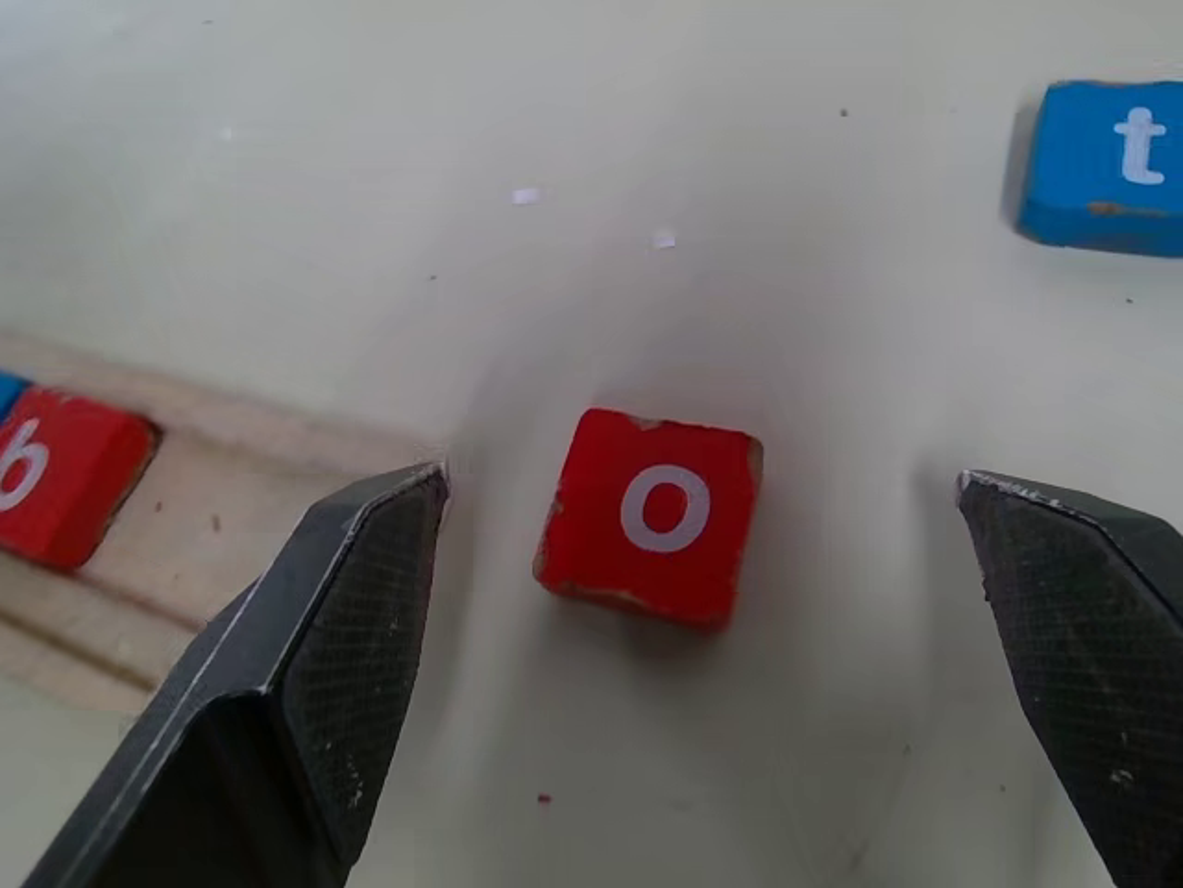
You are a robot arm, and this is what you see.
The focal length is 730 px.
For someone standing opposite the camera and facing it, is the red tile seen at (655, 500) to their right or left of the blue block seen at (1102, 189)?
Right
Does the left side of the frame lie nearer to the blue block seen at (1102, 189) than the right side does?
No
